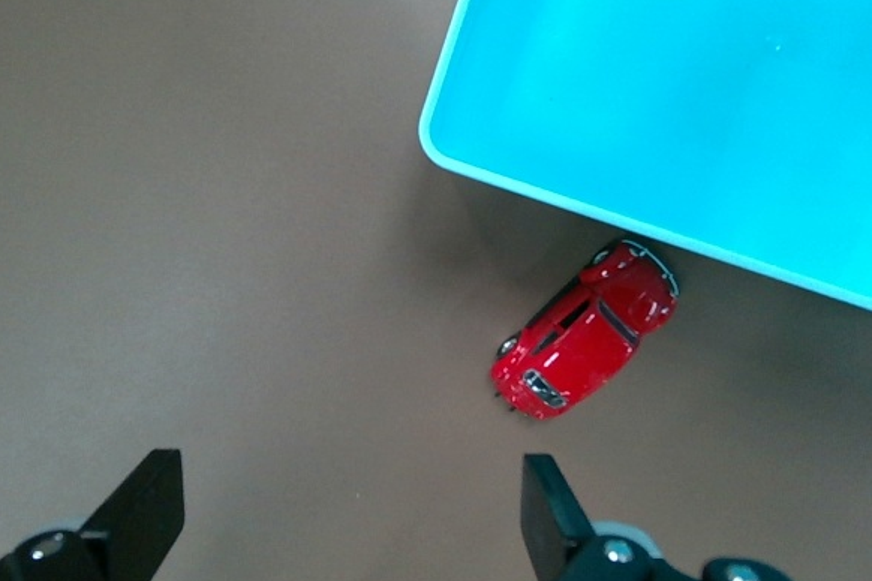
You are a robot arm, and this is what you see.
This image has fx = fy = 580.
Which direction, up or down in its own view, must the hand go to point right at the light cyan-blue rectangular plastic box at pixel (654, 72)?
=> up
What's the vertical misalignment between the gripper heading and the toy at pixel (591, 328), seen in the wrist cam?
=> 0.9 cm up
From the fingertips, how far forward (along the gripper axis) is the toy at pixel (591, 328)?
=> roughly 12.6 cm
remaining end effector advance to the light cyan-blue rectangular plastic box?
=> roughly 15.5 cm
Horizontally speaking, is the toy at pixel (591, 328) right of the tool tip? Write 1 for yes and 0 for no.
=> 1
Based on this wrist cam shot, is the light cyan-blue rectangular plastic box left of where the TCP is now? Write 1 for yes and 0 for no.
=> 0
